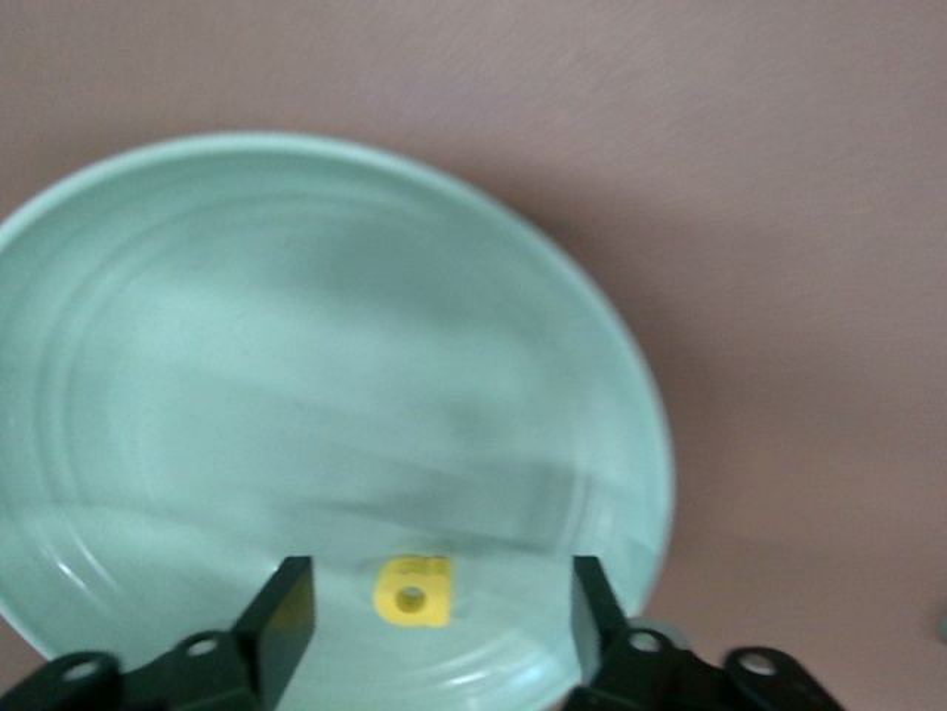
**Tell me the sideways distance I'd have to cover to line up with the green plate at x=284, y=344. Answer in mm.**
44 millimeters to the left

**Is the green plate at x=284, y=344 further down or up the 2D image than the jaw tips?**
up

